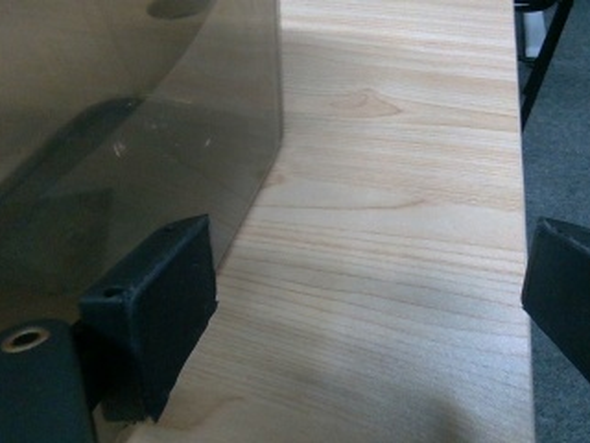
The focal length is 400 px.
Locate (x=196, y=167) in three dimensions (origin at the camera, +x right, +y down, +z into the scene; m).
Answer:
(-0.032, -0.018, 0.137)

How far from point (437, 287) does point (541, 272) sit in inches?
2.62

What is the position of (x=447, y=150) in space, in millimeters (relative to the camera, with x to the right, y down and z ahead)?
(74, -35, 190)

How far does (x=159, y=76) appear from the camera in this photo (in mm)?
112

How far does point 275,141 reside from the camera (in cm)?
19.2

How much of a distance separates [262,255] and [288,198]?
0.104 ft

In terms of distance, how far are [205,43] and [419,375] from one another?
12.6cm

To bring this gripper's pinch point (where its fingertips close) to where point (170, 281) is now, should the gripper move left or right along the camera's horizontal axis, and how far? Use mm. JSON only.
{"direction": "left", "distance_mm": 40}

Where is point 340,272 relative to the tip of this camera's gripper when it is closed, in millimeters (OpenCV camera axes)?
(-1, 13, 43)

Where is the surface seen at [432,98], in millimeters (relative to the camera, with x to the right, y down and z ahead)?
(76, -68, 216)

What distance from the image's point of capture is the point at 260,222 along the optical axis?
17.4cm

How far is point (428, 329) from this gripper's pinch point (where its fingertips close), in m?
0.048

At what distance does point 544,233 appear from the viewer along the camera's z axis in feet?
0.259

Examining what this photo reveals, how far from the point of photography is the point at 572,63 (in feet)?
4.263

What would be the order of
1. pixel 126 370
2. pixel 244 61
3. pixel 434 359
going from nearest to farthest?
pixel 126 370 → pixel 434 359 → pixel 244 61

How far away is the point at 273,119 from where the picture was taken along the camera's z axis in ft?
0.610

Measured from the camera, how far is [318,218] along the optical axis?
0.564 feet

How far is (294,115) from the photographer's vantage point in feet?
0.718

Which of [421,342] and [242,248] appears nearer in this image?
[421,342]

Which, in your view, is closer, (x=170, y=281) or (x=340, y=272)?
(x=170, y=281)

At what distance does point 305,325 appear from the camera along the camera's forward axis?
14.2cm

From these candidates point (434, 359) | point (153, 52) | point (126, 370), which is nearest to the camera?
point (126, 370)

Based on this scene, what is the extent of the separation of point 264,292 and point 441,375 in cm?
6.9

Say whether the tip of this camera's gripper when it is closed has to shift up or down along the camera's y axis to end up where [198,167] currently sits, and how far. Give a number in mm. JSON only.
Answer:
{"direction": "up", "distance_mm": 25}

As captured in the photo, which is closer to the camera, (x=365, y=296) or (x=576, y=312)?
(x=576, y=312)

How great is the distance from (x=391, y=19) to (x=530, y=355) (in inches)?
9.47

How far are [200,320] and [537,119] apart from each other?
1336 millimetres
